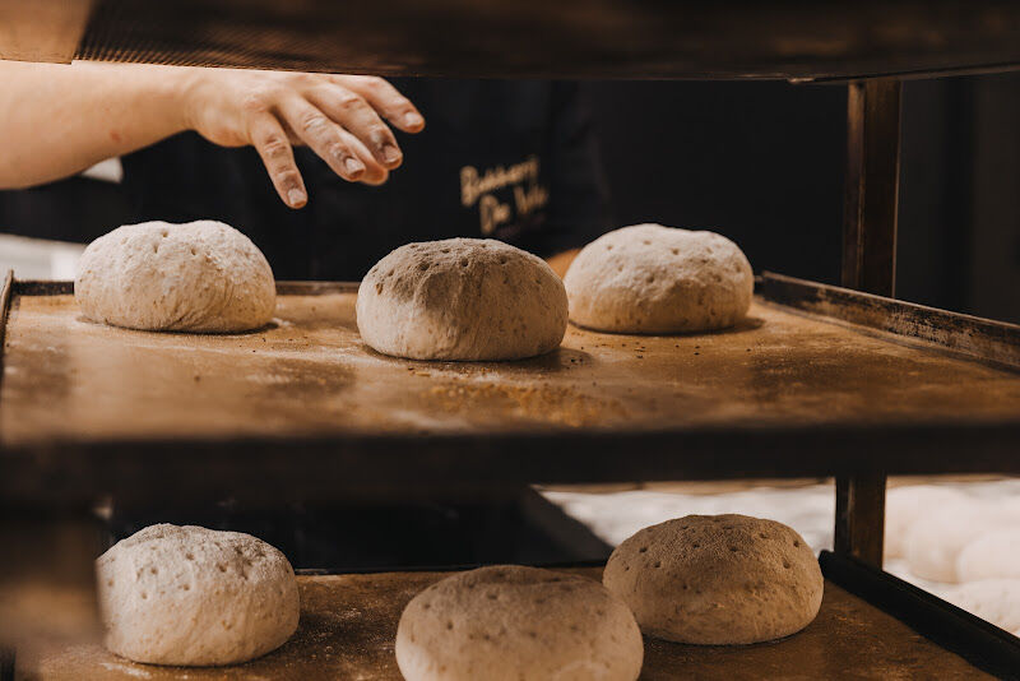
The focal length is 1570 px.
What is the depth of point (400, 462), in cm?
85.9
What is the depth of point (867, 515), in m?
1.336
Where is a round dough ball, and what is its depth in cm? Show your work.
Pixel: (717, 580)
Edge pixels: (604, 575), (821, 585)
Size in pixels = √((821 − 604)² + (585 − 575)²) = 217 px
Actual size ≈ 16.5 cm
Depth = focal length × actual size ÷ size in pixels = 1570 × 16.5 ÷ 217 = 119.4 cm
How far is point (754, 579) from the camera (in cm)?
119.2
